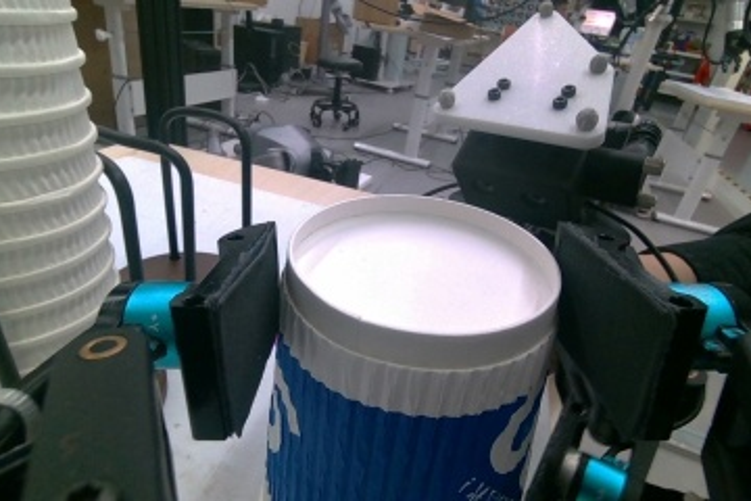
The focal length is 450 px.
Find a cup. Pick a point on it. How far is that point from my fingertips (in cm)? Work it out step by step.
Where the fingertips would meet: pixel (414, 280), depth ≈ 11.4 cm
Cup: pixel (418, 345), depth ≈ 7.7 cm
Forward = object depth - fingertip depth = 7.7 - 11.4 = -3.7 cm
Right of the fingertips ≈ -0.2 cm
Down from the fingertips ≈ 0.9 cm
Distance = √(forward² + right² + down²) = √((-3.7)² + (-0.2)² + 0.9²) = 3.8 cm
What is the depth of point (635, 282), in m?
0.078
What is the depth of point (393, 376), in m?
0.078
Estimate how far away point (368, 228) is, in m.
0.111
